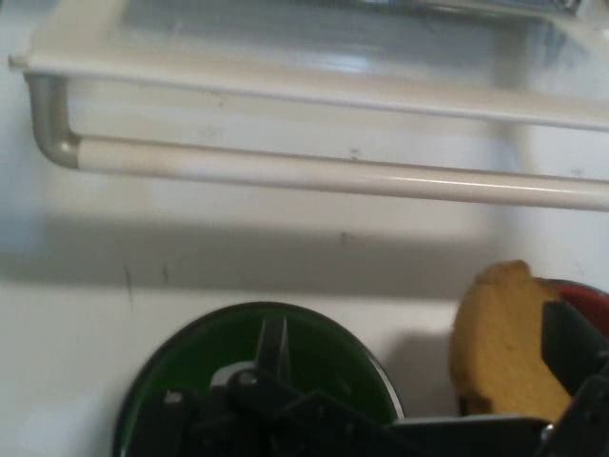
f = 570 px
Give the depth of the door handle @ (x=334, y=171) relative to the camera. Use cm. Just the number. 32.0
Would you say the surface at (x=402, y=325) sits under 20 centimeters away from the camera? no
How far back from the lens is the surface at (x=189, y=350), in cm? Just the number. 35.8
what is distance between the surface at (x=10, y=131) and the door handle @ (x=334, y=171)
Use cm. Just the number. 27.8
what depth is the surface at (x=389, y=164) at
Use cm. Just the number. 32.9
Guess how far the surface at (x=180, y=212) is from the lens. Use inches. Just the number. 17.4
